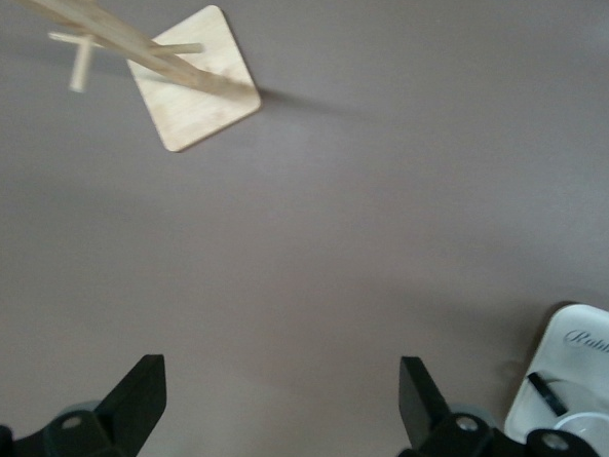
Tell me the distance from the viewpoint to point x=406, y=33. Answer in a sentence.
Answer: In this image, the depth of point x=406, y=33 is roughly 20.6 in.
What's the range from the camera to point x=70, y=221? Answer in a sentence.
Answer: Point x=70, y=221 sits 25.5 in from the camera.
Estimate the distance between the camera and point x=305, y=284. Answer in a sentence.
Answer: The camera depth at point x=305, y=284 is 23.1 in.
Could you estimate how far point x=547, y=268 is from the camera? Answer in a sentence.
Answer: In camera coordinates, point x=547, y=268 has a depth of 20.6 in.
